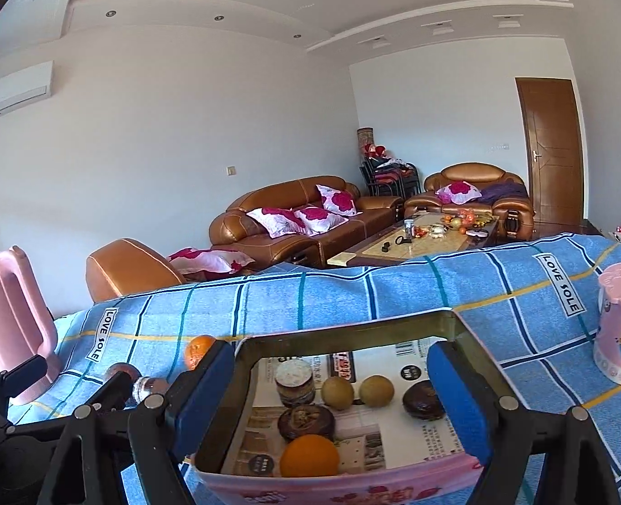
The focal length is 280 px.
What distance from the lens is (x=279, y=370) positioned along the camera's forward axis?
0.713 ft

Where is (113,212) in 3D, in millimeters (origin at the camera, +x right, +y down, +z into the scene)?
(-1599, -339, 1836)

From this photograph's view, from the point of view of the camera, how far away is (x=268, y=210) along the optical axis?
2.410 metres

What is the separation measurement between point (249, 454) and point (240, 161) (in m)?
2.905

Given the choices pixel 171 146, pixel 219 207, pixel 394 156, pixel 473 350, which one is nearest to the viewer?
pixel 473 350

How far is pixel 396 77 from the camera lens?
12.016 ft

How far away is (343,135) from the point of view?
4.014 metres

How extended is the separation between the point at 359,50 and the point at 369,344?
460.8 cm

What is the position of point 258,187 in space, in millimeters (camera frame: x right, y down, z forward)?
(-571, -707, 2947)

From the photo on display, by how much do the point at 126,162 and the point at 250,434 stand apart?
7.970ft

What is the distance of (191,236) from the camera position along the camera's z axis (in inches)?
94.98

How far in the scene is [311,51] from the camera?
333.3 centimetres

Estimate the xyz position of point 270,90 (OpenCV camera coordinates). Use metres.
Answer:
(-0.510, -1.958, 2.950)

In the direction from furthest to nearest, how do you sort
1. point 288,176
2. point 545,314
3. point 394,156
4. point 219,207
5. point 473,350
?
point 394,156, point 288,176, point 219,207, point 545,314, point 473,350

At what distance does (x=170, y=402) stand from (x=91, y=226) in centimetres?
235.5

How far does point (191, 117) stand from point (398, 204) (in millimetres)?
2590

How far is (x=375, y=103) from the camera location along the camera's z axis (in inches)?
158.40

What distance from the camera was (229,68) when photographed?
2.499m

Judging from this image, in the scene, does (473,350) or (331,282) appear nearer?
(473,350)

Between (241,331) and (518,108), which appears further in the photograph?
(518,108)

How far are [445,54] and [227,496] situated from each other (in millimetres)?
4775

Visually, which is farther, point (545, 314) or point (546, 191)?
point (546, 191)

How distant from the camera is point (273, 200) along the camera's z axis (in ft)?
9.100
